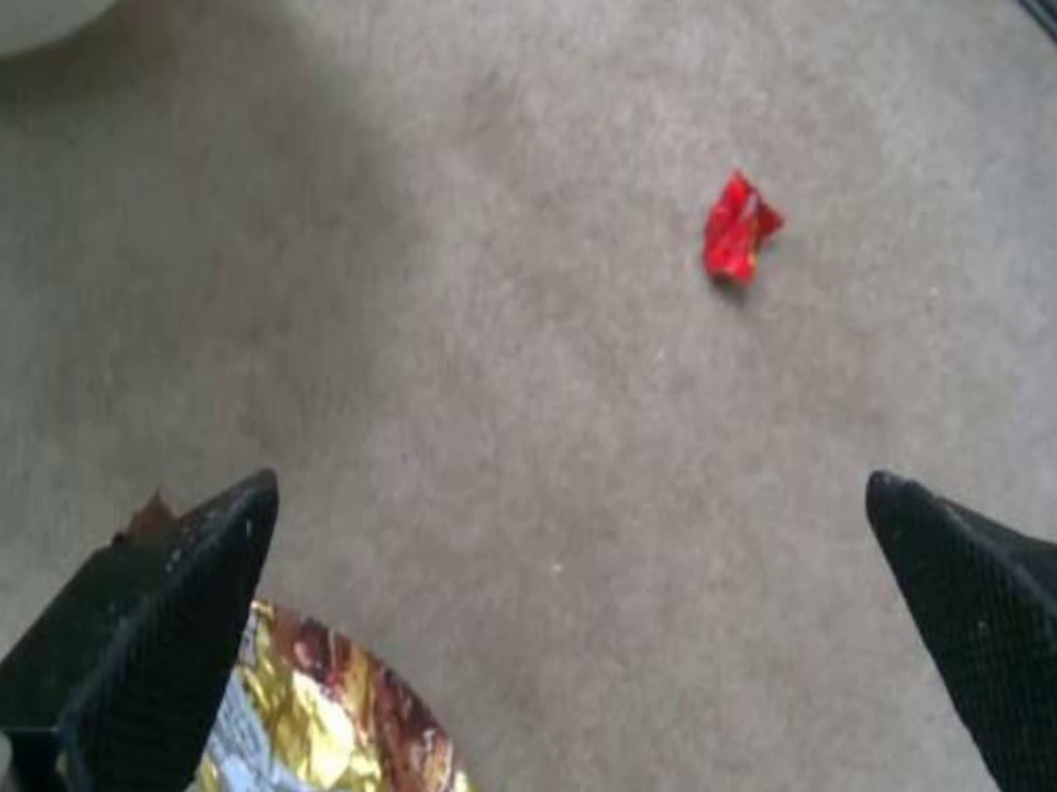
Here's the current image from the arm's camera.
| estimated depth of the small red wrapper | 40.9 cm |
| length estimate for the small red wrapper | 5.7 cm |
